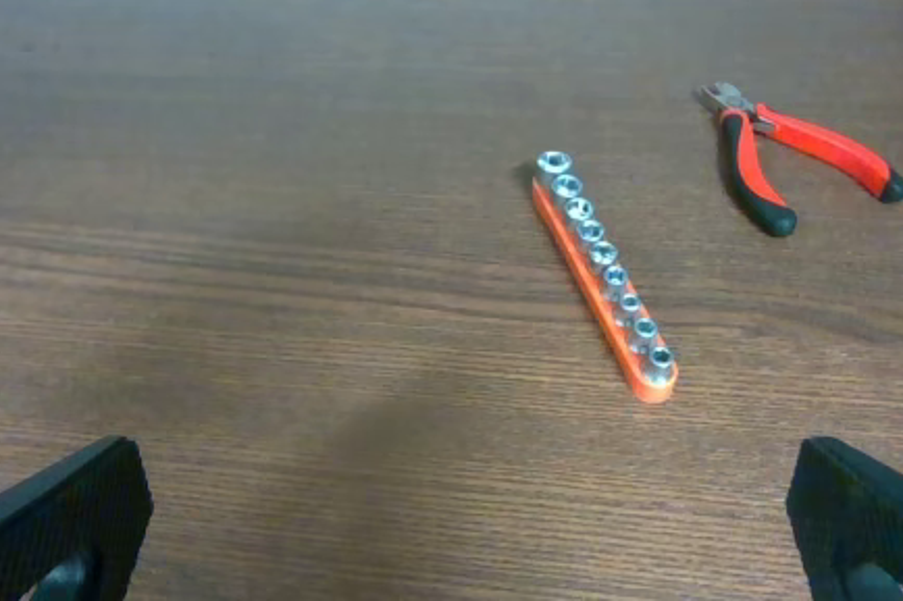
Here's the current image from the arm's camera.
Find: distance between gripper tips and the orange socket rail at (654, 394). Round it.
17 cm
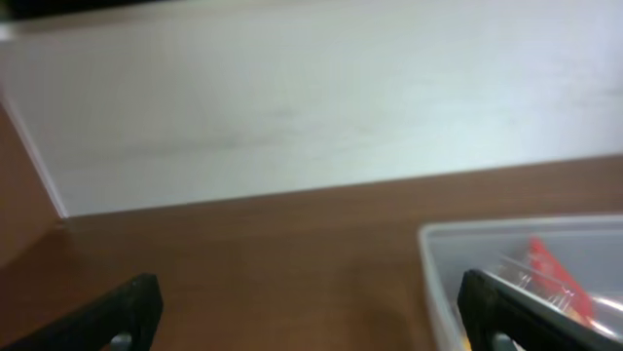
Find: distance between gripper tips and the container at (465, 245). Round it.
31 cm
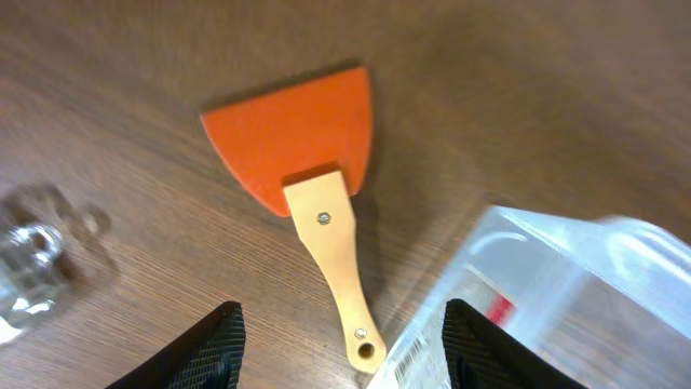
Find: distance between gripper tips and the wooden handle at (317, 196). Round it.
11 cm
